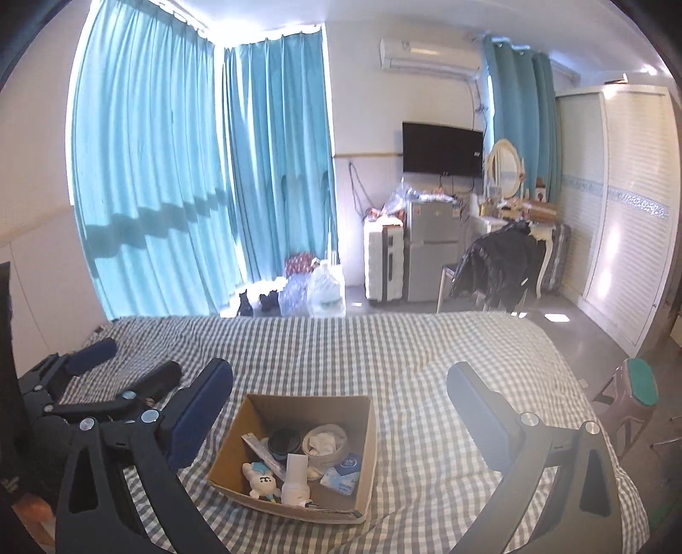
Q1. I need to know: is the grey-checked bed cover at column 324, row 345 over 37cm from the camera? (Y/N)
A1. Y

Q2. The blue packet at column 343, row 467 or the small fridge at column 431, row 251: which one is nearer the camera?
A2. blue packet

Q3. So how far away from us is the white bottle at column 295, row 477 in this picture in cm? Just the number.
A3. 31.2

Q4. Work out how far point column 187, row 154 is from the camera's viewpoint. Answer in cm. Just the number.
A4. 135.2

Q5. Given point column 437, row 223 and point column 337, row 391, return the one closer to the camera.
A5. point column 337, row 391

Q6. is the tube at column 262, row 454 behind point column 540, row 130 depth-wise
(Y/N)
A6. N

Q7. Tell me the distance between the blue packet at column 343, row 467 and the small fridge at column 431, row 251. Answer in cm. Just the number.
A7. 173.4

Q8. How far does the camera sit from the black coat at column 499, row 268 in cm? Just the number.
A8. 110.4

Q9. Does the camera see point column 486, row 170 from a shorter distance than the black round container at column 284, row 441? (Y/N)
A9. N

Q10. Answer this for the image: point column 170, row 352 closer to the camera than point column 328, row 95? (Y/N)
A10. Y

